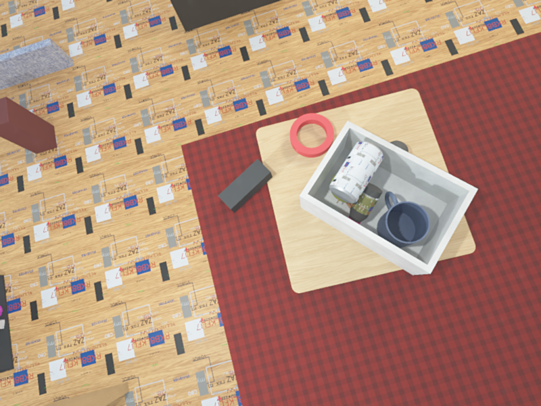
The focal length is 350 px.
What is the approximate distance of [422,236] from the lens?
0.716 metres

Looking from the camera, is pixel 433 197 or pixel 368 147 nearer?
pixel 368 147

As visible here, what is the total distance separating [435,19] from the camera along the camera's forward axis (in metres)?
1.968

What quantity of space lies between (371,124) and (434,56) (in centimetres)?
136.2

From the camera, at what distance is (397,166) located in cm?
79.7

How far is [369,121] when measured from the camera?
88.9 centimetres

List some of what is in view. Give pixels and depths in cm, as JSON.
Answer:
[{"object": "mug", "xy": [403, 222], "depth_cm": 81.7}, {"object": "can", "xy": [356, 172], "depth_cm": 71.3}, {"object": "bottle", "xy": [364, 204], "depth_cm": 75.7}]

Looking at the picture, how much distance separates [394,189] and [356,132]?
0.181 m

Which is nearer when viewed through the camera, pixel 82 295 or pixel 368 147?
pixel 368 147

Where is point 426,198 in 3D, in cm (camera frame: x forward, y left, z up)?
(82.7, -37.1, 1.0)

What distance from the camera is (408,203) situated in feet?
2.419

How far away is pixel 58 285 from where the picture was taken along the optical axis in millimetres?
1861

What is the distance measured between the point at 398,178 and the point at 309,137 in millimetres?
244

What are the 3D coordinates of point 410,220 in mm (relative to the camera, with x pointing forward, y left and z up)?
(816, -328, -40)

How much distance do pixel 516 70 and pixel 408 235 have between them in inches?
20.18

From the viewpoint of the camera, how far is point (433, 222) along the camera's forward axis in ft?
2.667

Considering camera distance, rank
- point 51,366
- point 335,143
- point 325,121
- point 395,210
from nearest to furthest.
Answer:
point 335,143 → point 395,210 → point 325,121 → point 51,366

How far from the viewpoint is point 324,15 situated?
205.2cm
